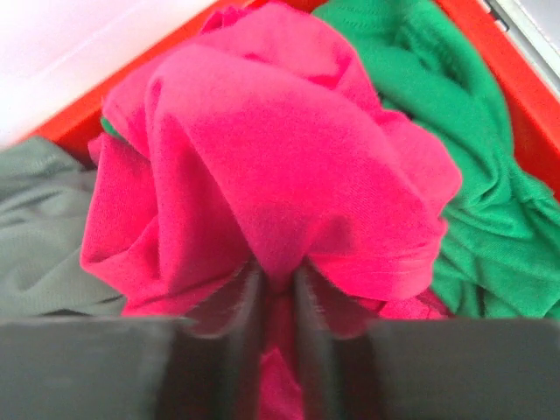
**quick q: the magenta-pink shirt at (289, 140) farther from cam than the grey shirt at (39, 237)? Yes or no?**
No.

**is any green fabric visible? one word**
Yes

**Distance from camera: which is greater, the spot at (214, 130) or the green shirt at (472, 157)?**
The green shirt at (472, 157).

**How much further away from here is the spot at (512, 44) than the spot at (157, 138), in metres?**
~0.045 metres.

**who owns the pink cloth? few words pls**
Can't tell from the photo

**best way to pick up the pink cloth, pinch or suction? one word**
Pinch

